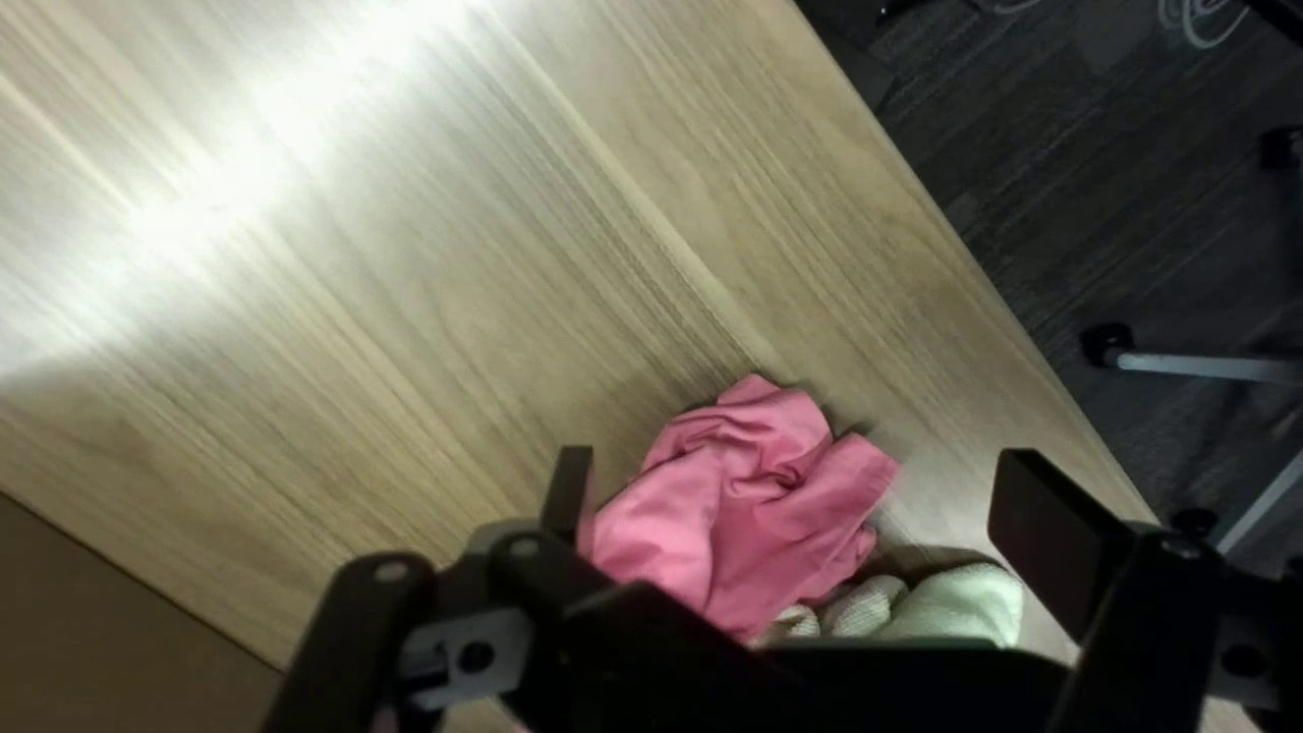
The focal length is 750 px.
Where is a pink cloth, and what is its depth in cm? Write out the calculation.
Position in the image: (735, 527)
Endpoints: (653, 443), (838, 583)
Size in the image = sqrt((838 - 653)^2 + (583 - 443)^2) = 232 px
True size ≈ 11.6 cm
Distance = focal length * true size / size in the image = 750 * 11.6 / 232 = 37.5 cm
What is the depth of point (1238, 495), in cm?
131.8
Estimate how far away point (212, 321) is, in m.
0.35
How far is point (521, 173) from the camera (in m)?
0.34
